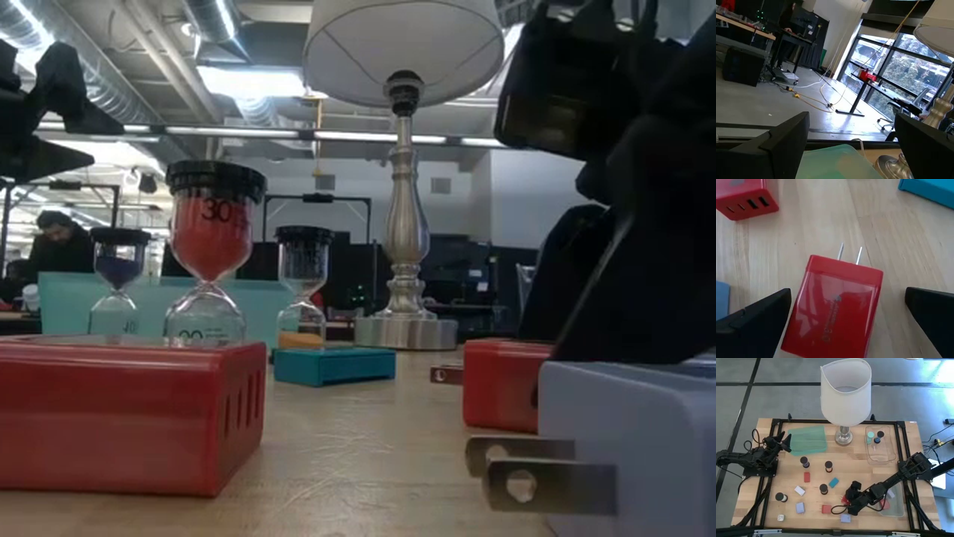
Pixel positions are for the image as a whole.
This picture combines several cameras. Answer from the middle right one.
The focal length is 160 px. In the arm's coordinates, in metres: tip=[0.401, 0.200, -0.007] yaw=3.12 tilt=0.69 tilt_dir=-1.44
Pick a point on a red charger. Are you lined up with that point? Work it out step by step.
Red charger: pixel (833, 314)
Where the gripper would land, going straight down: (850, 295)
Error right in the picture: about -0.009 m
Error up in the picture: about -0.014 m
Picture right, in the arm's axes = (cos(yaw), sin(yaw)) = (cos(3.12), sin(3.12)) = (-1.000, 0.022)
Picture up, in the arm's axes = (-sin(yaw), cos(yaw)) = (-0.022, -1.000)
Move = error right * picture right + error up * picture up = -0.009 * (-1.000, 0.022) + (-0.014) * (-0.022, -1.000) = (0.009, 0.014) m
Target = tip + move = (0.401, 0.200) + (0.009, 0.014) = (0.410, 0.214) m
Distance to move = sqrt(0.009^2 + 0.014^2) = 0.017 m
Lined up (within 0.02 m)? 0.017 < 0.02, so yes
